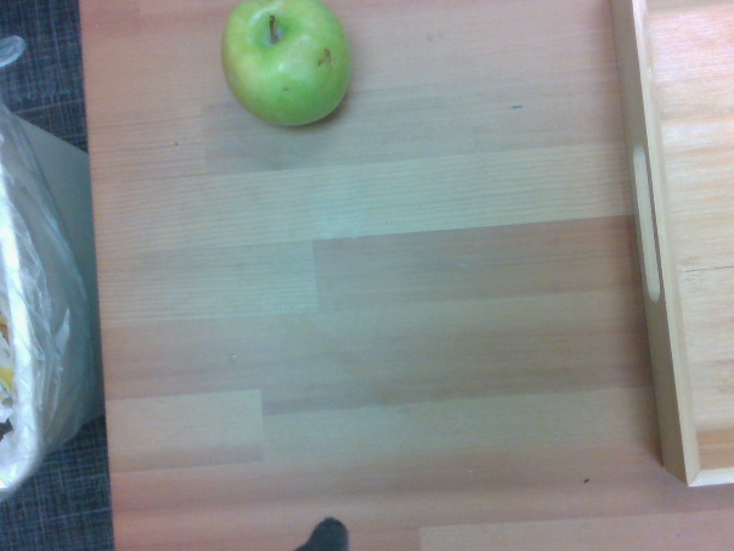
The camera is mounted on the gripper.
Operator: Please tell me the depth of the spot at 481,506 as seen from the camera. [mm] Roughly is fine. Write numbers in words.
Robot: Three hundred ninety-nine millimetres.
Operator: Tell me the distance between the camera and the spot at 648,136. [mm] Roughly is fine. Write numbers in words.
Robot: Three hundred seventy-three millimetres.
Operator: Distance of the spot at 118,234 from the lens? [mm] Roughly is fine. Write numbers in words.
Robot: Four hundred fifteen millimetres.
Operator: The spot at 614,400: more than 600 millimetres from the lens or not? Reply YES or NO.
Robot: NO.
